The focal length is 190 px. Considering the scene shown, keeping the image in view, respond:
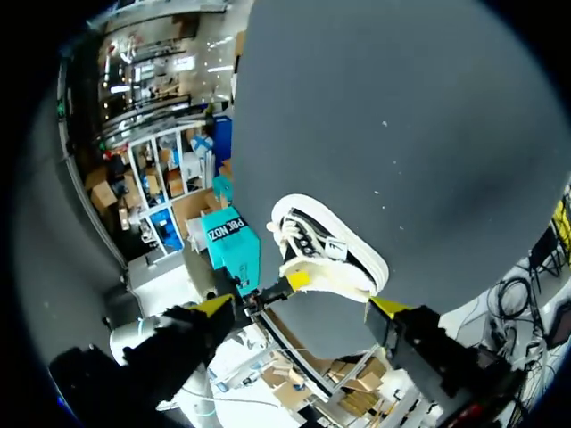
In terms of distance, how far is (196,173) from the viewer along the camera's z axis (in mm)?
2242

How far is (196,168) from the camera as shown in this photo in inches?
86.57

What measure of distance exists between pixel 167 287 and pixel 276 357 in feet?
10.45

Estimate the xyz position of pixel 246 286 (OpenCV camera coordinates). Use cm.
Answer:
(-22.6, 26.0, 78.0)

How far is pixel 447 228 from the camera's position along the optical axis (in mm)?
180

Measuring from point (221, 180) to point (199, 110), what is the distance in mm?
1307

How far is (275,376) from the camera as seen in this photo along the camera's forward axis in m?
1.37

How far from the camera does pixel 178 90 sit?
2.69 metres

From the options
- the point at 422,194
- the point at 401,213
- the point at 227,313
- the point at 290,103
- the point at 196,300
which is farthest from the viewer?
the point at 196,300

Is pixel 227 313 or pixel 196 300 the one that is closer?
pixel 227 313

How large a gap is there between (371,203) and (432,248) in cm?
11.2

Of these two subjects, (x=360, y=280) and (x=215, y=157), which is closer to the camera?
(x=360, y=280)

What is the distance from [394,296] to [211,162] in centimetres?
247.6

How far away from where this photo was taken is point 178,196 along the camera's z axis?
2.52 meters

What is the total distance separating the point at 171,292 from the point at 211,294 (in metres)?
2.22

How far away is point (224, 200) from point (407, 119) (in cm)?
191.3

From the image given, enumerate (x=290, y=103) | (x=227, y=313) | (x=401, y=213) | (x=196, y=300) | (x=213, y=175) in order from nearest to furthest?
(x=227, y=313)
(x=401, y=213)
(x=290, y=103)
(x=213, y=175)
(x=196, y=300)

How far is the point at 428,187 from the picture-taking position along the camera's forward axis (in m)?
0.18

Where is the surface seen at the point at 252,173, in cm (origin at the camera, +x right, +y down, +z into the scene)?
(-13.1, -15.7, 51.1)

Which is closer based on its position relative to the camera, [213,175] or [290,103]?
[290,103]

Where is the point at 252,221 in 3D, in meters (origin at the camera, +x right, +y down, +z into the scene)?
(-0.153, -0.022, 0.628)

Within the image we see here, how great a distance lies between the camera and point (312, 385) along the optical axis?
1.08m

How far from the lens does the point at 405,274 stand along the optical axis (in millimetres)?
253
